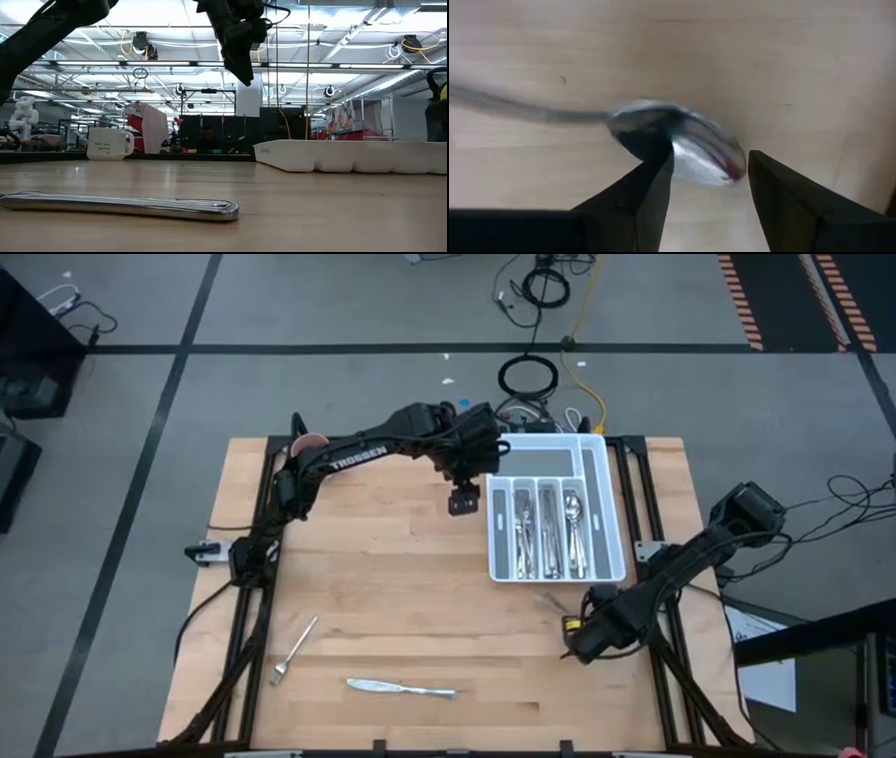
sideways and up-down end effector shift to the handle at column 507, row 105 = Left: 8.1 cm; up: 2.5 cm.
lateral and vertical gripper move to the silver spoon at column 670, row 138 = Left: 1.7 cm; up: 1.1 cm.
